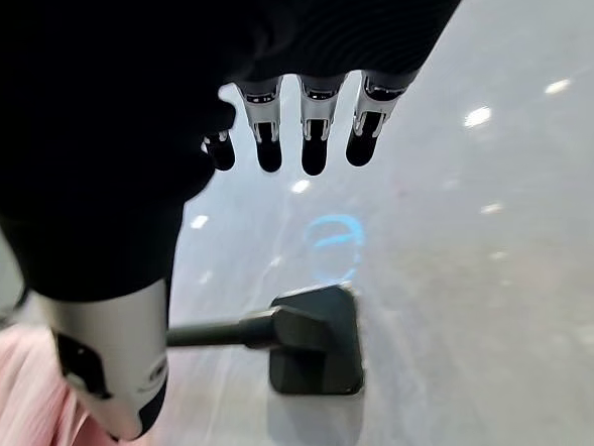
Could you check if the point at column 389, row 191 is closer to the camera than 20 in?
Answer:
Yes
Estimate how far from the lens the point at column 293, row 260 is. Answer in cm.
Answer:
Looks like 33.1 cm.
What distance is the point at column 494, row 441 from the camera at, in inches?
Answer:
About 7.2 in.
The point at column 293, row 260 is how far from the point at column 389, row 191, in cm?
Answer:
Best guess: 11.8 cm.
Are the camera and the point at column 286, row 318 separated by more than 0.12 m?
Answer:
Yes
